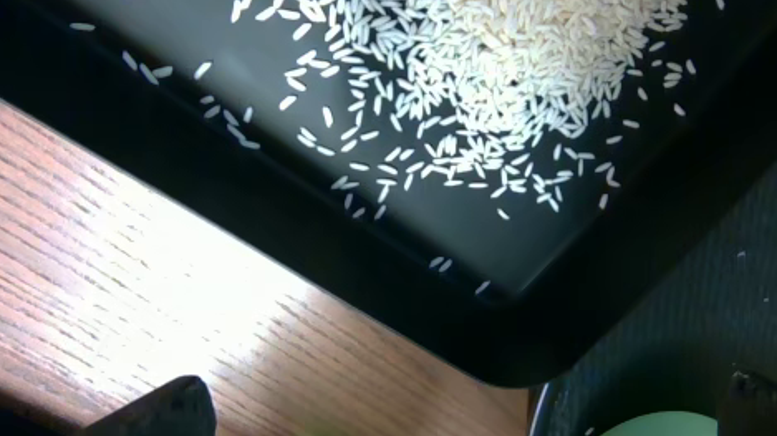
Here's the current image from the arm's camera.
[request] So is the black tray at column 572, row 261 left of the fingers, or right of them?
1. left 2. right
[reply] 2. right
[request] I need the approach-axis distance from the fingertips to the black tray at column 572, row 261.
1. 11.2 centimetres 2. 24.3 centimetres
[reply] 1. 11.2 centimetres
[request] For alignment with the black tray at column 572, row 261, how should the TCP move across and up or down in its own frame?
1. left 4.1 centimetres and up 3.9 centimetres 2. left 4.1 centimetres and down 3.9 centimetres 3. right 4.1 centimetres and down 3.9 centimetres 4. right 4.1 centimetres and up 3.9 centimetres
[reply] 3. right 4.1 centimetres and down 3.9 centimetres
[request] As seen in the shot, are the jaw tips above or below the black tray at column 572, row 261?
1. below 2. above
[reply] 1. below
